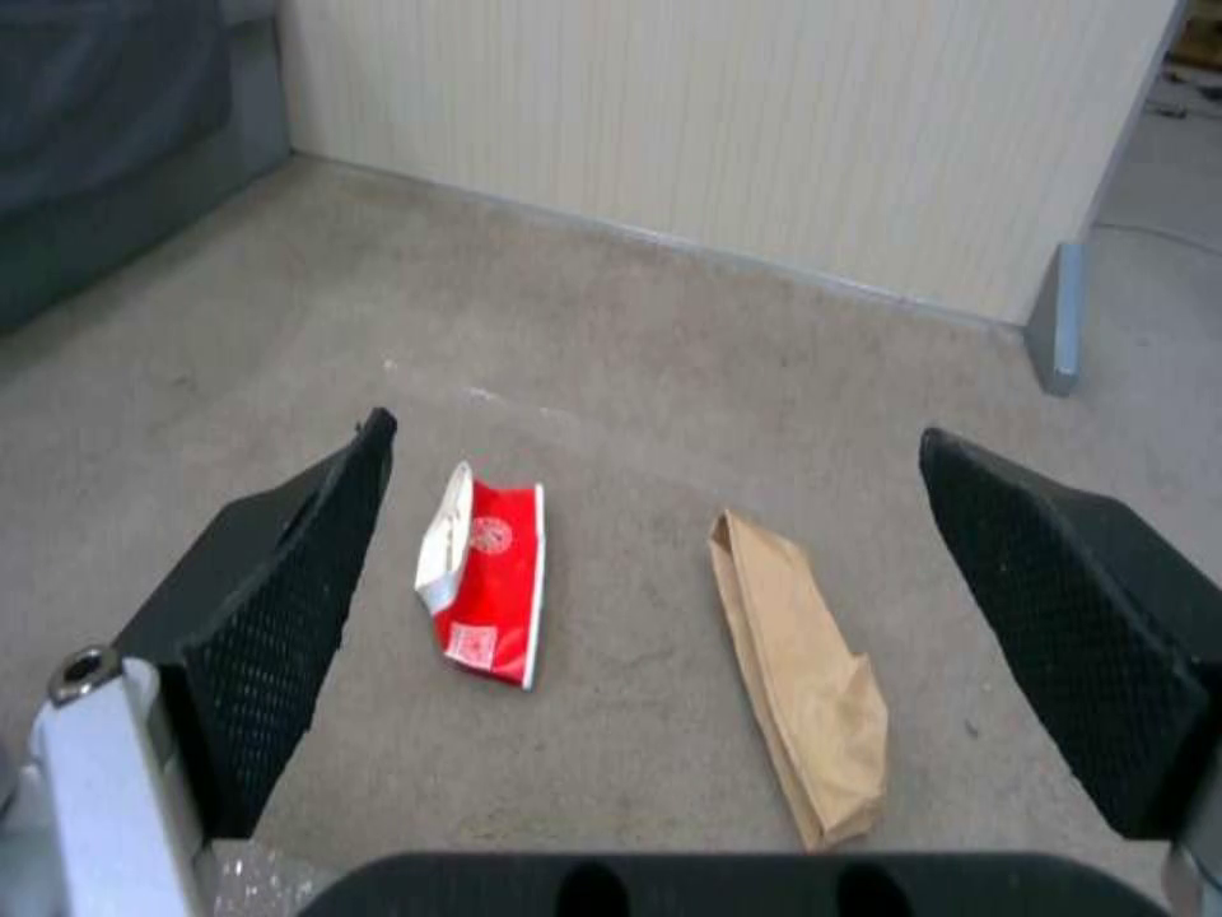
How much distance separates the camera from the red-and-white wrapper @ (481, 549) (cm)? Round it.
53
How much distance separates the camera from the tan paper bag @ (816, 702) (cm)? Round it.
44
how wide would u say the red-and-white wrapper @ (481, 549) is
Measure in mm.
104
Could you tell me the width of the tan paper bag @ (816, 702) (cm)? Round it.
8
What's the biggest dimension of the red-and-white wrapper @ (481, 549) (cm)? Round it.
15
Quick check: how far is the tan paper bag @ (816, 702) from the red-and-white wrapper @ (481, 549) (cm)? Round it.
28
